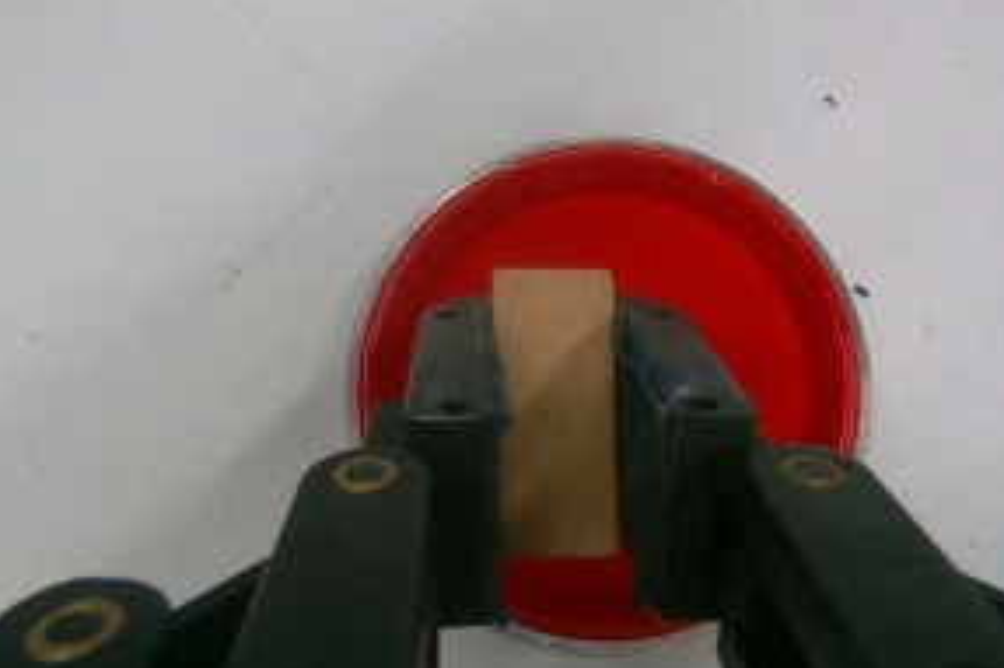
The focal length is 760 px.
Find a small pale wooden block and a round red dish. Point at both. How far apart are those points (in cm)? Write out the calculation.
Small pale wooden block: at (550, 302), depth ≈ 10.0 cm
Round red dish: at (634, 208), depth ≈ 11.9 cm
Gap in the image plane ≈ 2.2 cm
Depth gap = 11.9 - 10.0 = 1.9 cm
Straight-line distance = √(gap in the image plane² + depth gap²) = √(2.2² + 1.9²) = 2.9 cm
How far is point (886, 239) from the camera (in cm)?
12.8
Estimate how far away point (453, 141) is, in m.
0.135
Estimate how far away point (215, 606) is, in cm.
7.2
